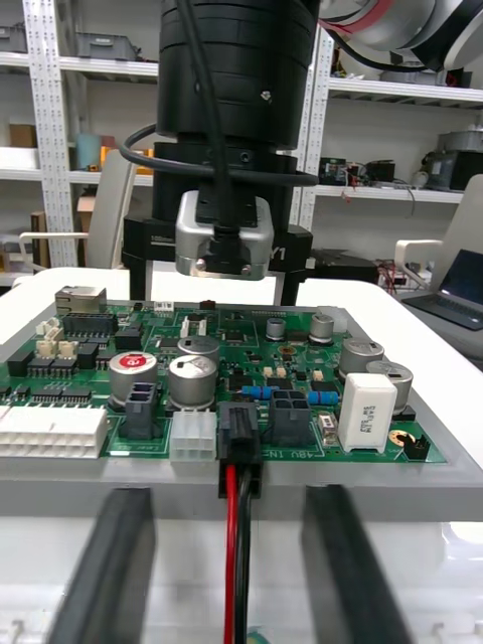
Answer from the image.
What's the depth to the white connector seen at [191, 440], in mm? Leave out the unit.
120

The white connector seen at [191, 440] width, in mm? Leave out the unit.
14

